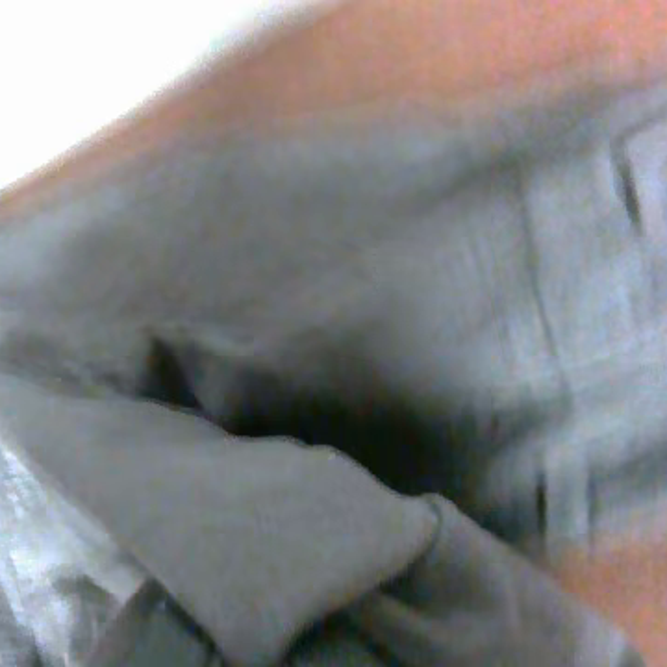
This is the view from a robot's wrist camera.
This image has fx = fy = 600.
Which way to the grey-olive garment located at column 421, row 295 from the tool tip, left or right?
right
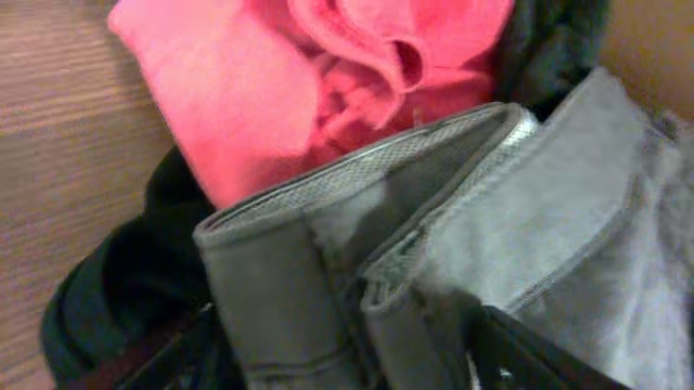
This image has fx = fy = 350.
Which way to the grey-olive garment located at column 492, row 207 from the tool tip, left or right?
right
